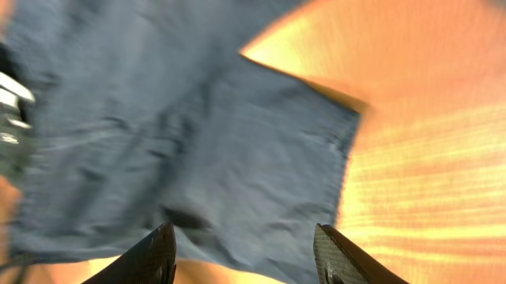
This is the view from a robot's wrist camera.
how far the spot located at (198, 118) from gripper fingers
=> 25.7 centimeters
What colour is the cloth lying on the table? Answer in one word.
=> Grey
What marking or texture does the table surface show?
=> It has faint, streaky lines like wood grain.
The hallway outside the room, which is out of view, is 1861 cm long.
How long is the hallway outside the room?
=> 1861 cm
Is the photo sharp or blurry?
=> The photo is blurry, with soft edges on the cloth and table.
